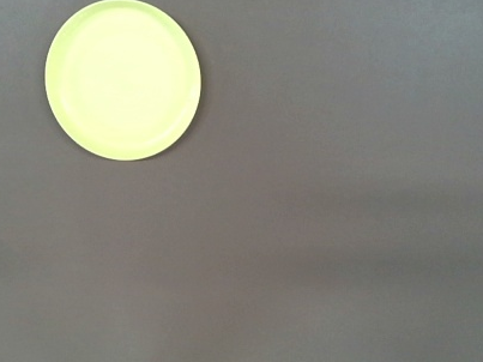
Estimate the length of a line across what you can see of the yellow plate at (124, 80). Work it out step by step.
True size ≈ 18.5 cm
Edge pixels: (46, 79), (200, 79)
Size in the image = 200 - 46 = 154 px
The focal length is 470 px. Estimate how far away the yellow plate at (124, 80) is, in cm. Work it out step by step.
Depth = focal length × true size / size in the image = 470 × 18.5 / 154 = 56.5 cm
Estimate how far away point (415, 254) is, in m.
0.632
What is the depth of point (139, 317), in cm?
66.8
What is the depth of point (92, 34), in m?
0.545
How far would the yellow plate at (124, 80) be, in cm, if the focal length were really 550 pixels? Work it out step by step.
Depth = focal length × true size / size in the image = 550 × 18.5 / 154 = 66.1 cm
